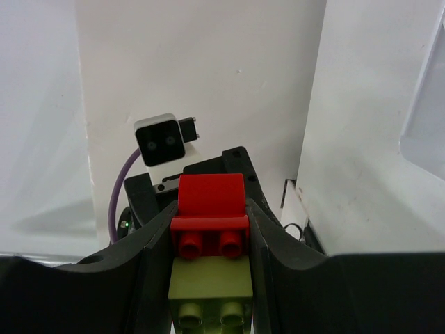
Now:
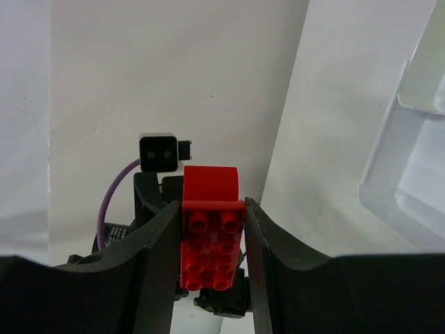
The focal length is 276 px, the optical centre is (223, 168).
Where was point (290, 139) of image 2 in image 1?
[323, 106]
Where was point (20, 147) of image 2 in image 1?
[62, 141]
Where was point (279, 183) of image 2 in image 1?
[315, 154]
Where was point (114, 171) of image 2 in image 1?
hidden
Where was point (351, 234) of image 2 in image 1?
[396, 196]
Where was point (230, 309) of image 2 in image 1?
moved
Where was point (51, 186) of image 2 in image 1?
[92, 176]
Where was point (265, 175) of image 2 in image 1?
[300, 149]
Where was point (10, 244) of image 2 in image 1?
[65, 232]
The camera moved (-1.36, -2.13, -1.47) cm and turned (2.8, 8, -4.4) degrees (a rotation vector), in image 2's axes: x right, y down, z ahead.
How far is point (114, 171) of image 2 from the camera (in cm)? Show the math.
Same point in image 1: hidden, so can't triangulate
Estimated depth ≈ 70.4 cm
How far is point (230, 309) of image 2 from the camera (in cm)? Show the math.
Same point in image 1: it moved, so can't triangulate
Estimated depth ≈ 46.2 cm
